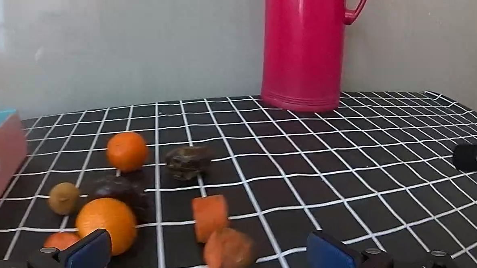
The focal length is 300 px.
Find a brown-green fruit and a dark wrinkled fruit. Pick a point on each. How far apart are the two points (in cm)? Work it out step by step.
Brown-green fruit: at (64, 198), depth ≈ 21.8 cm
Dark wrinkled fruit: at (188, 160), depth ≈ 26.3 cm
Gap across the image ≈ 10.1 cm
Depth gap = 26.3 - 21.8 = 4.5 cm
Total distance = √(gap across the image² + depth gap²) = √(10.1² + 4.5²) = 11.1 cm
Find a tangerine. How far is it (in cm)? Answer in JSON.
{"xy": [127, 150], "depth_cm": 27.3}
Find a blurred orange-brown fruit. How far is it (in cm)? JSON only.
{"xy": [228, 253], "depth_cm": 16.5}
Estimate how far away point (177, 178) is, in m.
0.276
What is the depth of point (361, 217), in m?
0.223
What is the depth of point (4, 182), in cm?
25.9
